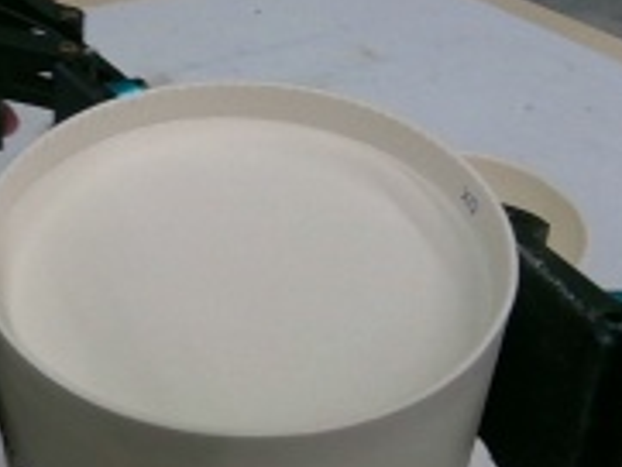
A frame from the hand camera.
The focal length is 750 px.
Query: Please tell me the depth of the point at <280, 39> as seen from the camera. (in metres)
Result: Roughly 0.527 m.
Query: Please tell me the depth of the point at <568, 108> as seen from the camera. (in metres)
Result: Roughly 0.465 m.
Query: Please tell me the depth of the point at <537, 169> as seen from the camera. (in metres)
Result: Roughly 0.408 m.
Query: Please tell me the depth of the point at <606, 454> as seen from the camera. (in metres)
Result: Roughly 0.082 m.
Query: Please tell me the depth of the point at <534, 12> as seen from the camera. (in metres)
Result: Roughly 0.585 m.
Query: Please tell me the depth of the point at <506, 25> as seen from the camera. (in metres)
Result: Roughly 0.559 m.
